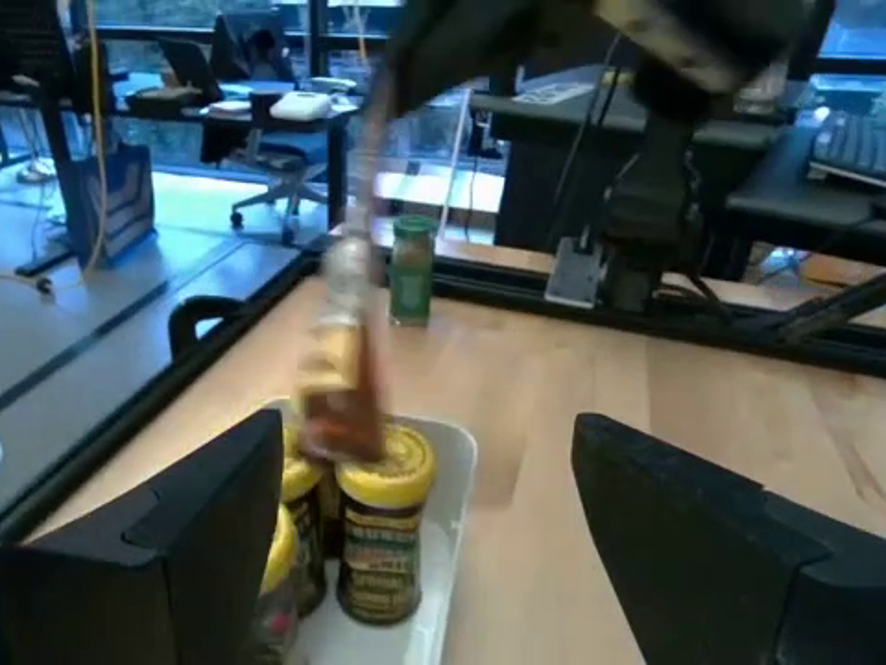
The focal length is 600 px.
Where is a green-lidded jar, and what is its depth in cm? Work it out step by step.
Position in the image: (410, 268)
Edges: (408, 324), (413, 215)
Apparent span = √((413 - 408)² + (324 - 215)²) = 109 px
Physical span ≈ 11.2 cm
Depth = focal length × physical span / apparent span = 600 × 11.2 / 109 = 61.7 cm
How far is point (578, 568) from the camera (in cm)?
37.2
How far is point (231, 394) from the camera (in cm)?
52.4
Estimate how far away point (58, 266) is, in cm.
286.2
